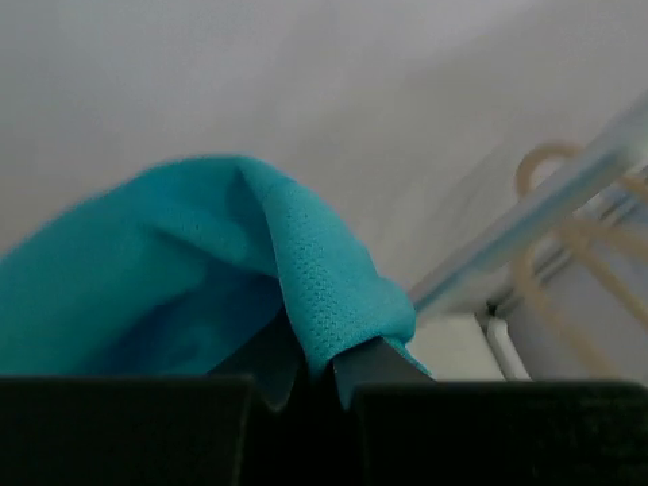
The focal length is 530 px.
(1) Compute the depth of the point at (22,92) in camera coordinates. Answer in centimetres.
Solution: 34.4 cm
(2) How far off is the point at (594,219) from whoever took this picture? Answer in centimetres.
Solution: 77.5 cm
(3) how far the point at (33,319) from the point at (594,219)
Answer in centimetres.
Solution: 79.2 cm
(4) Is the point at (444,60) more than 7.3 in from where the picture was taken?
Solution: yes
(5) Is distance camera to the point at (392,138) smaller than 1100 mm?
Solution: yes
